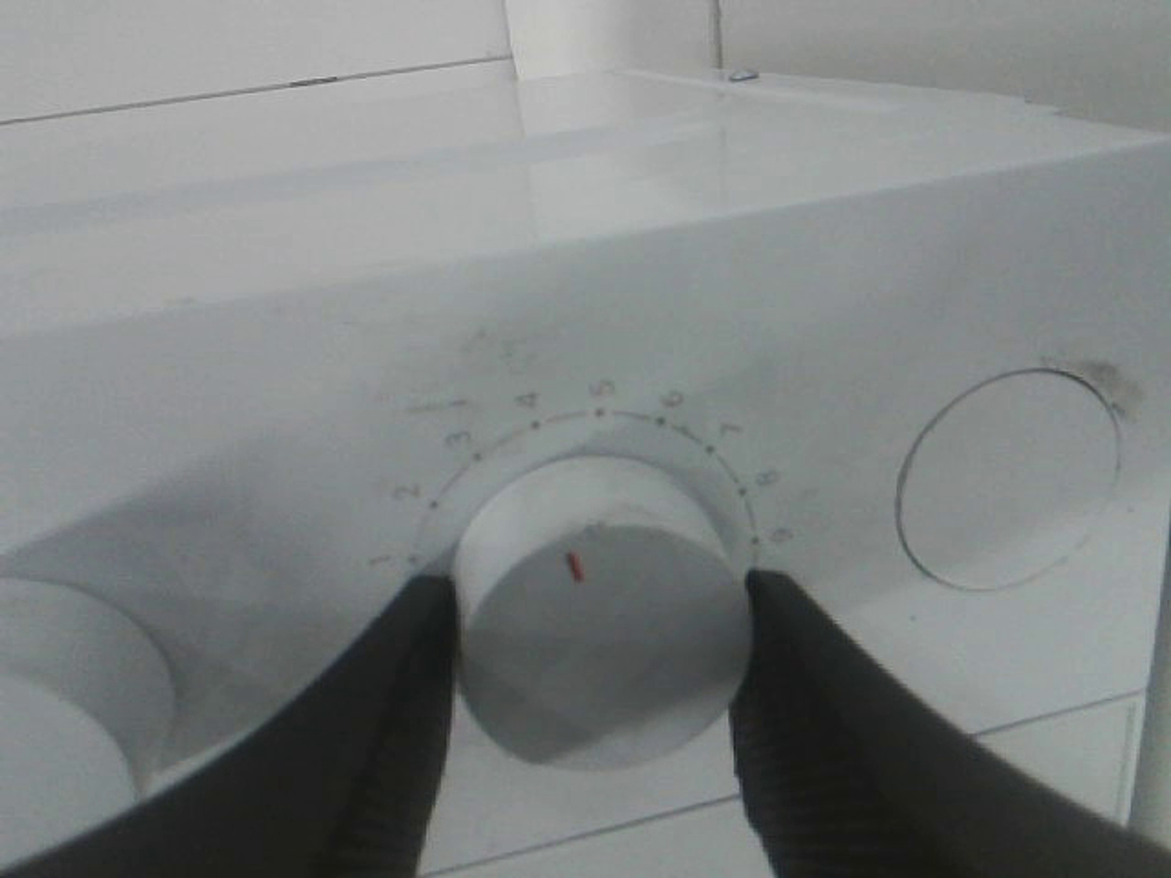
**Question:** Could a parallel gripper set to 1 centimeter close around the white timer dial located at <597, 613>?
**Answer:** No

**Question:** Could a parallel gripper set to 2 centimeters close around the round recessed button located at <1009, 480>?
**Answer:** No

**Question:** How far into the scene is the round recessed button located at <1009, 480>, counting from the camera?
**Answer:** 13.3 centimeters

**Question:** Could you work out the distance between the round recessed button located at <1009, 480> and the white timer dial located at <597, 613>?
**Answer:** 6.7 centimeters

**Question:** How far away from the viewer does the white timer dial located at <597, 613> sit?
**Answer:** 10.6 centimeters

